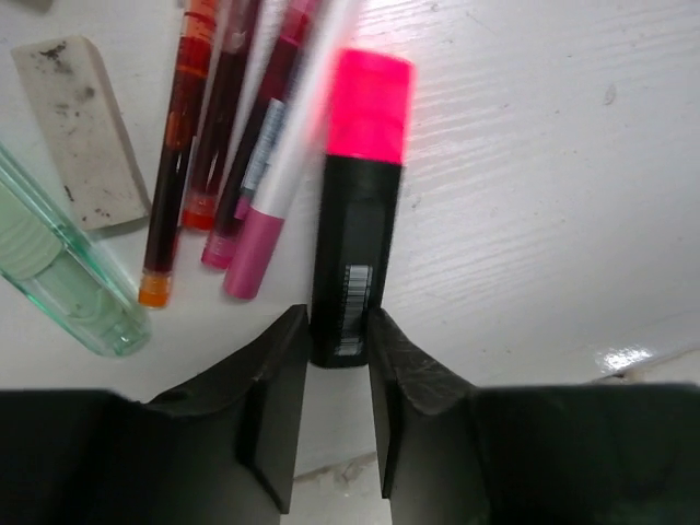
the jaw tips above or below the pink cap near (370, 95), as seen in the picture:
below
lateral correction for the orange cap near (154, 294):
0.06 meters to the left
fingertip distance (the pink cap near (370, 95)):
0.07 meters
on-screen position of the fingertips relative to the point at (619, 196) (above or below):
below
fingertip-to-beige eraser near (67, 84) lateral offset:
0.08 meters to the left
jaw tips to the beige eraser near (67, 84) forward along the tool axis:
0.04 meters
